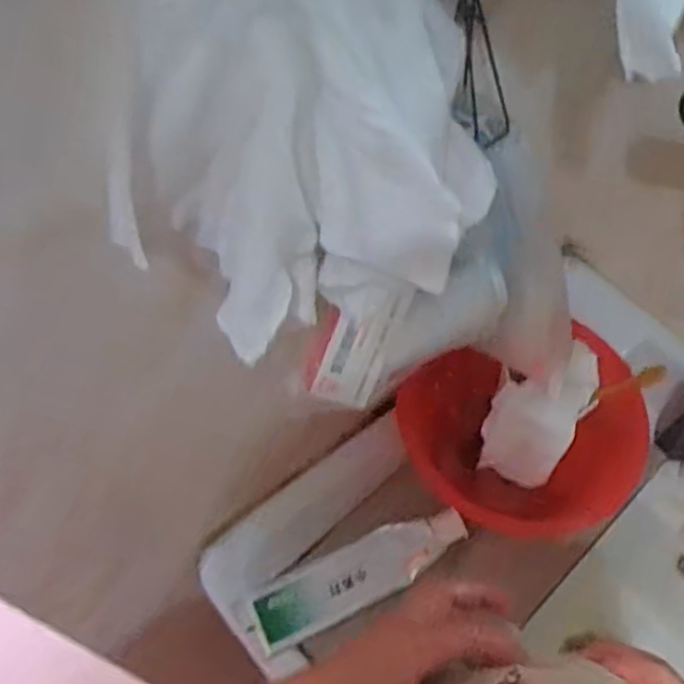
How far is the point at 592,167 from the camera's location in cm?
58.8

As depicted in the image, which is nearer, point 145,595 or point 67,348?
point 67,348

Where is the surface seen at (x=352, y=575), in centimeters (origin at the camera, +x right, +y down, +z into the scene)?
(1.0, 19.1, 55.1)

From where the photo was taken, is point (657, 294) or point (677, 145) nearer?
point (677, 145)

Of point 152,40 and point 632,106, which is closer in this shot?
point 152,40

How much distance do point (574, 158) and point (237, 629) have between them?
48.5cm

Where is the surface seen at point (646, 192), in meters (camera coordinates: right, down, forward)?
(0.267, -0.131, 0.576)

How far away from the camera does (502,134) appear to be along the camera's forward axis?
0.409 meters

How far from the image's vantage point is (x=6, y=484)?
38.9 centimetres

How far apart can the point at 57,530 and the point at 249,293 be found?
22.1 cm

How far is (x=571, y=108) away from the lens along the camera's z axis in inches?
22.14

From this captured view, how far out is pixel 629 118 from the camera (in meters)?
0.551

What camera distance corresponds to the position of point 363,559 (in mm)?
554

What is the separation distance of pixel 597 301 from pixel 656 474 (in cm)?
17.9

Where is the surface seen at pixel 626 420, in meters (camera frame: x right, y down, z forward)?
(0.245, 0.067, 0.560)

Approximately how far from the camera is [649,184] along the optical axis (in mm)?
572

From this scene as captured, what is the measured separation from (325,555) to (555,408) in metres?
0.223

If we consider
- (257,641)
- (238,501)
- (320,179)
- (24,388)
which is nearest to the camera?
(320,179)

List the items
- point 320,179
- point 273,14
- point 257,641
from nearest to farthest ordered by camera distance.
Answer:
point 273,14
point 320,179
point 257,641

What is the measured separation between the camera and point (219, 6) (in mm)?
272

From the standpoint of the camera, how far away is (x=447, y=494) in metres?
0.588

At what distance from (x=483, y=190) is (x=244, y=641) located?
0.387 meters

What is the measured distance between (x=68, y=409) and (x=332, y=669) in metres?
0.200
